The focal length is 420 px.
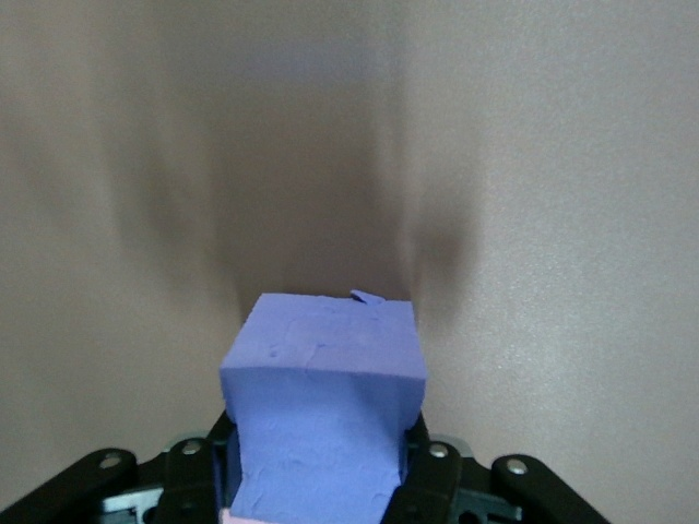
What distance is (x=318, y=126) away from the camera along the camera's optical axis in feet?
0.512

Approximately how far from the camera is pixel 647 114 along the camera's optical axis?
13.7 centimetres

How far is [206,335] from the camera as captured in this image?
0.631 feet

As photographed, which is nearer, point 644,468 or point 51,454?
point 644,468

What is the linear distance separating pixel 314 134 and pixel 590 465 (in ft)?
0.585

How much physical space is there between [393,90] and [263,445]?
12.5cm

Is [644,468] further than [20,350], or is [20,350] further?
[20,350]

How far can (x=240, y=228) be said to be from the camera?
174mm

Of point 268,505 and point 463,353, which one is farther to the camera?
point 463,353

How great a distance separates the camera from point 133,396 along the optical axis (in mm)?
210

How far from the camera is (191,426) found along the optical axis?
210 millimetres

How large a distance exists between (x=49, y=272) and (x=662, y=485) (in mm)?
286

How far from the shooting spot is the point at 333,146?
6.20 inches

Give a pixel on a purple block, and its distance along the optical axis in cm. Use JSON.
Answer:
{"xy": [322, 394], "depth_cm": 12.1}

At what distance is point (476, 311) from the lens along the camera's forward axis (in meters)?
0.167

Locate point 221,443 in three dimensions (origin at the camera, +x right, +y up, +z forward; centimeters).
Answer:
(-3.8, -5.1, 12.1)

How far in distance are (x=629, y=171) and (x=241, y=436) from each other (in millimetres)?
153

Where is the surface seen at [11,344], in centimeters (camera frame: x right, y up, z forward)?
(-17.3, -3.9, 21.2)
